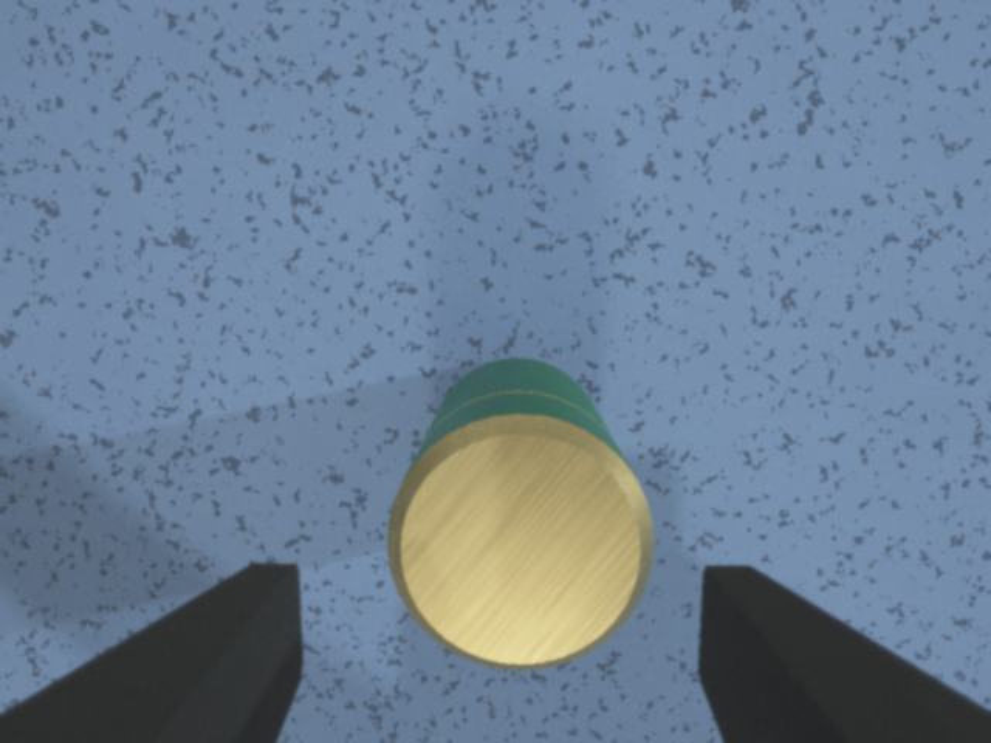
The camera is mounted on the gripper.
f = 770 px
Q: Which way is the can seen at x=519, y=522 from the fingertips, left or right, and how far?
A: right 0.2 inches
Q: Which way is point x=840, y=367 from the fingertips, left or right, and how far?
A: right 5.2 inches
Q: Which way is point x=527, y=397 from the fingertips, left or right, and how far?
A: right 0.3 inches
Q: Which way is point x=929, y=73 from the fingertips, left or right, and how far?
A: right 6.2 inches
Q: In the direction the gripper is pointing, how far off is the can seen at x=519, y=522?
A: 3.1 inches
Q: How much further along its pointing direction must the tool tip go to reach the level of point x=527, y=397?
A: 4.3 inches
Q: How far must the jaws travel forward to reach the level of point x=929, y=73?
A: 8.0 inches
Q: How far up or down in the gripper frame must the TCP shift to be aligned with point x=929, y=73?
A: up 4.4 inches
